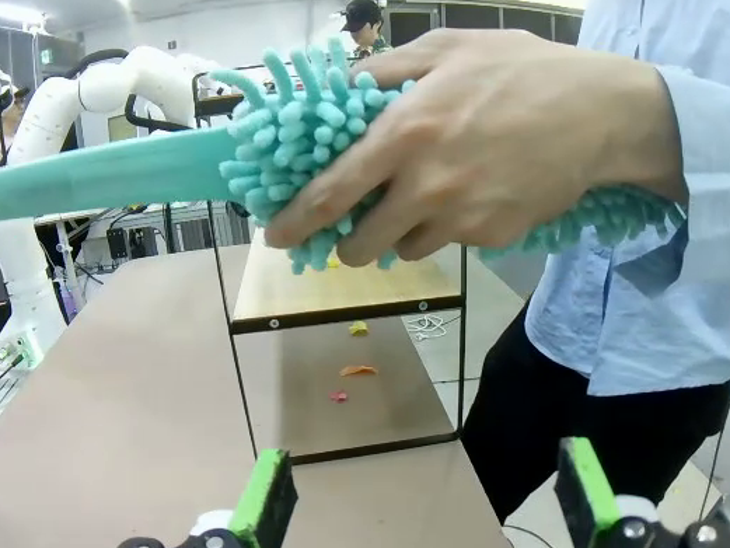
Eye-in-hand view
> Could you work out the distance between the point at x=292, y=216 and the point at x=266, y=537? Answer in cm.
Around 11.4 cm
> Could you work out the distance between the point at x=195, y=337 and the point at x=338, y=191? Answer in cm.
Around 67.6 cm
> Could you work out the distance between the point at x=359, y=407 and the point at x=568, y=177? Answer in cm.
Around 43.1 cm
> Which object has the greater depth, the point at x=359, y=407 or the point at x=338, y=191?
The point at x=359, y=407
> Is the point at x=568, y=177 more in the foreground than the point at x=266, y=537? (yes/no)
No
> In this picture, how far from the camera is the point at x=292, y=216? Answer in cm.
Around 18.7 cm
